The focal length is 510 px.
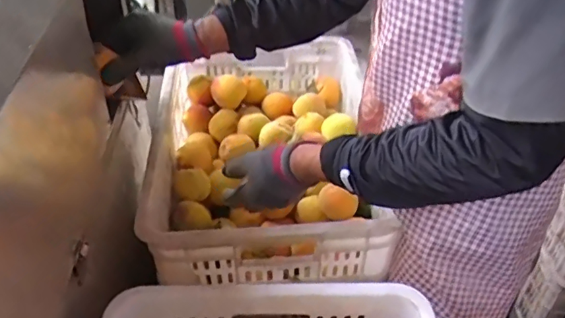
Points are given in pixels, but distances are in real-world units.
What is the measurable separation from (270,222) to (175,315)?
0.944 feet

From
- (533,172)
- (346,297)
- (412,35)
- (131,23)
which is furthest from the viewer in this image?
(131,23)

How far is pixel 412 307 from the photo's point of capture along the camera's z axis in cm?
56.9

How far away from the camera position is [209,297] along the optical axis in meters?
0.567

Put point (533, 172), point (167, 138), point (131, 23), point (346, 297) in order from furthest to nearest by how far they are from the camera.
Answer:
point (167, 138) > point (131, 23) > point (346, 297) > point (533, 172)

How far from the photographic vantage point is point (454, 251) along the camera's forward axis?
0.620 metres

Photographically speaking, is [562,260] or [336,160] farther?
[562,260]

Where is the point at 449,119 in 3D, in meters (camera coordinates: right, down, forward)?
(0.170, -0.041, 0.515)

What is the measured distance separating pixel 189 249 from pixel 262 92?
0.476m

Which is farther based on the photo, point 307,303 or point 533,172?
point 307,303

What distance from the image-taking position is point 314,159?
0.570m

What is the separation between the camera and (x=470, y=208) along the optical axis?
1.916 ft

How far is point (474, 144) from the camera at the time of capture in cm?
44.0

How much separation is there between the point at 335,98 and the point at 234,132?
0.220 m

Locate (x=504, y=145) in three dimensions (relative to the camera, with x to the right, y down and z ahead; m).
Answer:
(0.188, -0.011, 0.426)

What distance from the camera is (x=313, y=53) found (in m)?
1.011

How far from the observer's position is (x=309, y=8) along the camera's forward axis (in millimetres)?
718

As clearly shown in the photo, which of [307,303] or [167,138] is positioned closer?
[307,303]

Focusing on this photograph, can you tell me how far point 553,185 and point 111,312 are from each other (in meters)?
0.508

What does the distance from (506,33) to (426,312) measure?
0.319 metres

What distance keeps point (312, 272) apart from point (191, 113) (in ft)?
1.531

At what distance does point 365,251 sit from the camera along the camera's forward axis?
694 mm

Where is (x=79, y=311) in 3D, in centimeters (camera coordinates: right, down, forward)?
(-22.1, 16.6, 55.6)
